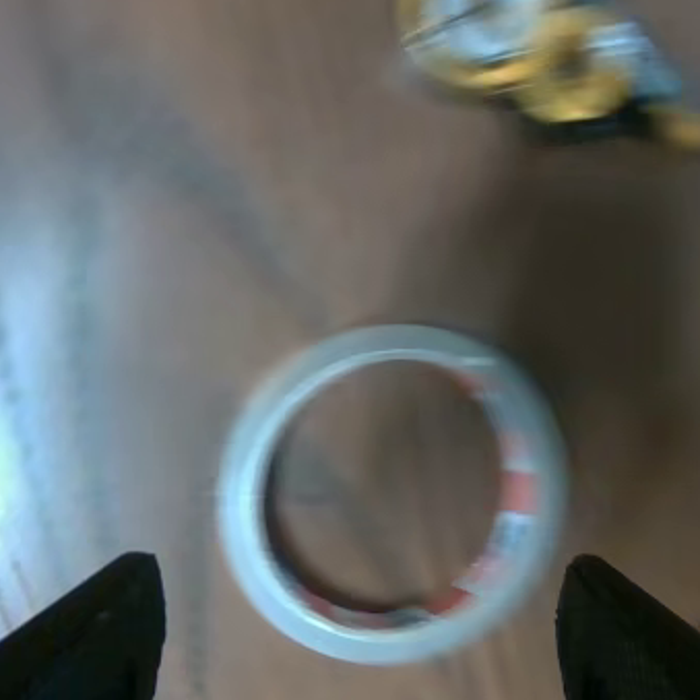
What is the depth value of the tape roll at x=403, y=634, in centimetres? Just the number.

18.7

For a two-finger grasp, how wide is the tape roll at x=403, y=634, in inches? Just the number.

4.1

